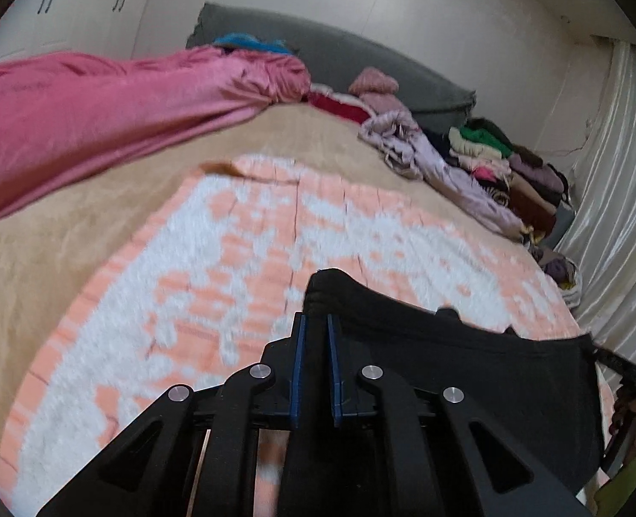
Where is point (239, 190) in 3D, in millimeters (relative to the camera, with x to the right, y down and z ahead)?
(-102, -89, 326)

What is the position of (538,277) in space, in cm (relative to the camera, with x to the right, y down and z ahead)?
(63.9, 5.4, 56.2)

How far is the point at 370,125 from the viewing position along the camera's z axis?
0.900 m

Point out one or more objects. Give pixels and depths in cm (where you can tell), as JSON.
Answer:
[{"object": "pink quilt", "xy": [101, 114]}, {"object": "small black garment", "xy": [477, 370]}, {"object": "orange-and-white blanket", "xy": [212, 259], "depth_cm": 21.8}, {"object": "grey headboard", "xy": [357, 59], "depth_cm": 140.7}]

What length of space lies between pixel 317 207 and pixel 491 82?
2301 millimetres

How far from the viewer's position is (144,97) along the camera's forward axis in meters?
0.310

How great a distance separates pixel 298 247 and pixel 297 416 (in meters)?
0.220

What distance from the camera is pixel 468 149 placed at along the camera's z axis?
1.428 meters

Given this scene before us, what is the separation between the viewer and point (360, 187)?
1.613ft

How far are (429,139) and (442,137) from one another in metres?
0.130

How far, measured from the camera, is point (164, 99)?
346 millimetres

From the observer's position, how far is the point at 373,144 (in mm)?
856

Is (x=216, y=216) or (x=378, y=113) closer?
(x=216, y=216)

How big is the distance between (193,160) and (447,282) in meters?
0.431

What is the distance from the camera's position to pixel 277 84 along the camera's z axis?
96.0 centimetres

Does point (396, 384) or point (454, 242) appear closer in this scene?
point (396, 384)

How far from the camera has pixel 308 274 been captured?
0.248 m

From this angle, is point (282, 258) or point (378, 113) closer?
point (282, 258)
